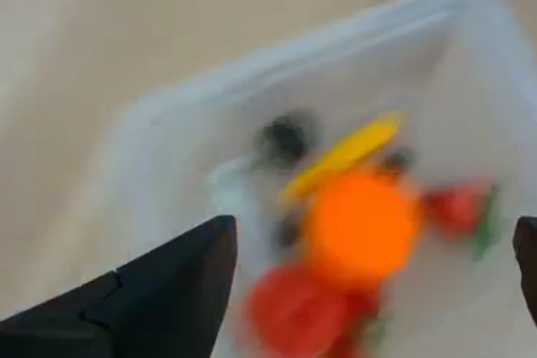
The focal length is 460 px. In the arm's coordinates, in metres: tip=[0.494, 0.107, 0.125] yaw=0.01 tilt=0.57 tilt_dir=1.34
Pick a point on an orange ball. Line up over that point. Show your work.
Orange ball: pixel (362, 220)
Going straight down, the gripper lands at: (331, 246)
Offset right in the picture ≈ 0.013 m
Offset up in the picture ≈ 0.011 m
Picture right, in the arm's axes = (cos(yaw), sin(yaw)) = (cos(0.01), sin(0.01)) = (1.000, 0.010)
Picture up, in the arm's axes = (-sin(yaw), cos(yaw)) = (-0.010, 1.000)
Move = offset right × picture right + offset up × picture up = 0.013 × (1.000, 0.010) + 0.011 × (-0.010, 1.000) = (0.013, 0.011) m
Target = tip + move = (0.494, 0.107) + (0.013, 0.011) = (0.507, 0.118) m
Distance to move = √(0.013² + 0.011²) = 0.017 m
Lined up to begin with (within 0.02 m)? 0.017 < 0.02, so yes
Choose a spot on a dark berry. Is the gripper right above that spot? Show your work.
Dark berry: pixel (289, 133)
Going straight down, the gripper lands at: (331, 246)
Offset right in the picture ≈ -0.017 m
Offset up in the picture ≈ 0.053 m
Picture right, in the arm's axes = (cos(yaw), sin(yaw)) = (cos(0.01), sin(0.01)) = (1.000, 0.010)
Picture up, in the arm's axes = (-sin(yaw), cos(yaw)) = (-0.010, 1.000)
Move = offset right × picture right + offset up × picture up = -0.017 × (1.000, 0.010) + 0.053 × (-0.010, 1.000) = (-0.018, 0.053) m
Target = tip + move = (0.494, 0.107) + (-0.018, 0.053) = (0.476, 0.160) m
Distance to move = √((-0.018)² + 0.053²) = 0.056 m
Lined up (within 0.02 m)? 0.056 ≥ 0.02, so no
